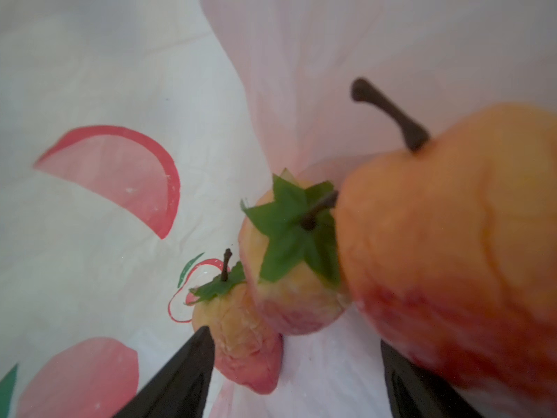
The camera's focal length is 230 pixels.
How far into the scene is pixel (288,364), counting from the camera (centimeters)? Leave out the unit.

15.5

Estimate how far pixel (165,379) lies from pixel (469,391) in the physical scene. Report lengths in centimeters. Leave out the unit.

8.2

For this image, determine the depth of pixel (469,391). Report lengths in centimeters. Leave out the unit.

5.8

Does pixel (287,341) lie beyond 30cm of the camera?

No

